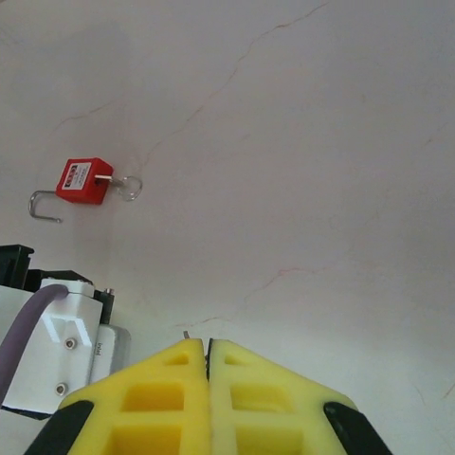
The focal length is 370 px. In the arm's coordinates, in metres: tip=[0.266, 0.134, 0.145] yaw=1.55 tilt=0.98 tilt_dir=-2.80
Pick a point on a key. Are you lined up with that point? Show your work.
Key: pixel (128, 187)
Spot straight below the gripper: (325, 378)
Error right in the image ~ -0.151 m
Error up in the image ~ 0.161 m
Image right, in the arm's axes = (cos(yaw), sin(yaw)) = (cos(1.55), sin(1.55)) = (0.021, 1.000)
Image up, in the arm's axes = (-sin(yaw), cos(yaw)) = (-1.000, 0.021)
Move = error right * image right + error up * image up = -0.151 * (0.021, 1.000) + 0.161 * (-1.000, 0.021) = (-0.164, -0.148) m
Target = tip + move = (0.266, 0.134) + (-0.164, -0.148) = (0.102, -0.014) m
Distance to move = sqrt((-0.164)**2 + (-0.148)**2) = 0.221 m
Lined up (within 0.02 m)? 0.221 >= 0.02, so no
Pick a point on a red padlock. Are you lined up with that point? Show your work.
Red padlock: pixel (81, 182)
Spot straight below the gripper: (325, 378)
Error right in the image ~ -0.187 m
Error up in the image ~ 0.166 m
Image right, in the arm's axes = (cos(yaw), sin(yaw)) = (cos(1.55), sin(1.55)) = (0.021, 1.000)
Image up, in the arm's axes = (-sin(yaw), cos(yaw)) = (-1.000, 0.021)
Move = error right * image right + error up * image up = -0.187 * (0.021, 1.000) + 0.166 * (-1.000, 0.021) = (-0.170, -0.184) m
Target = tip + move = (0.266, 0.134) + (-0.170, -0.184) = (0.096, -0.050) m
Distance to move = sqrt((-0.170)**2 + (-0.184)**2) = 0.251 m
Lined up (within 0.02 m)? 0.251 >= 0.02, so no
